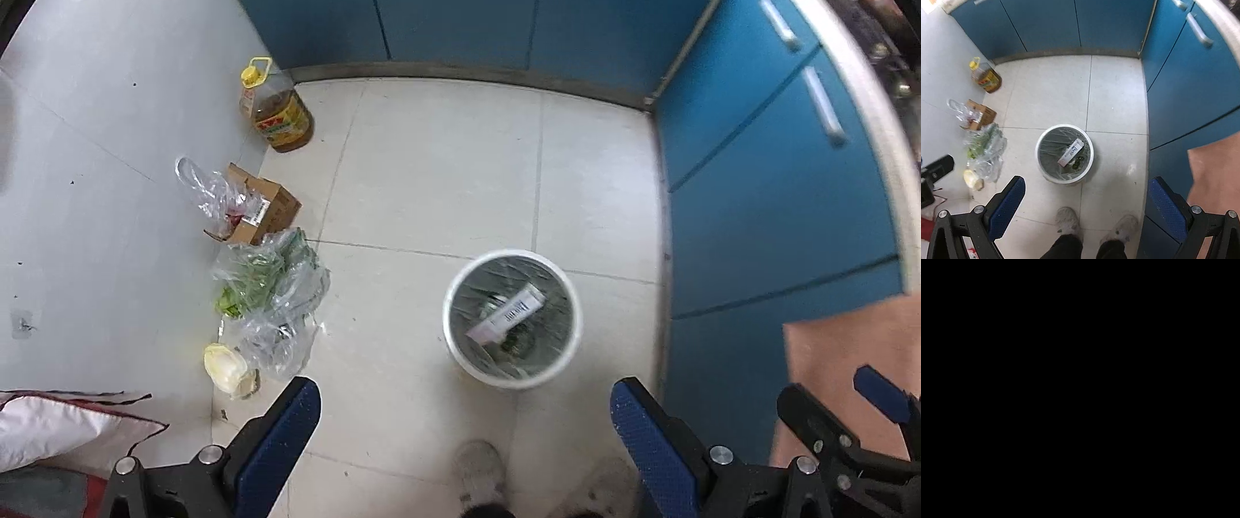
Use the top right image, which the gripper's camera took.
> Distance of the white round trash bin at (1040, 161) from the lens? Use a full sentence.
In camera coordinates, the white round trash bin at (1040, 161) has a depth of 24.7 in.
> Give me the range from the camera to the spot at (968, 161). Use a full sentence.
The photo places the spot at (968, 161) at a depth of 34.6 in.
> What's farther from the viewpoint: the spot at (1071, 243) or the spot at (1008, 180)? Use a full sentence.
Measured from the camera, the farther of the spot at (1071, 243) and the spot at (1008, 180) is the spot at (1008, 180).
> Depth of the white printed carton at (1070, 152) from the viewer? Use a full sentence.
The camera is separated from the white printed carton at (1070, 152) by 29.2 in.
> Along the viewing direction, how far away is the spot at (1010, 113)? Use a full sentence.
Relative to the camera, the spot at (1010, 113) sits at a depth of 39.0 in.
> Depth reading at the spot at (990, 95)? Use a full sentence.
From where the picture was taken, the spot at (990, 95) is about 42.0 in away.
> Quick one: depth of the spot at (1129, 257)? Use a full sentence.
Measured from the camera, the spot at (1129, 257) is 25.6 in away.
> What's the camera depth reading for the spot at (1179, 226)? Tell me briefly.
The depth of the spot at (1179, 226) is 2.4 in.
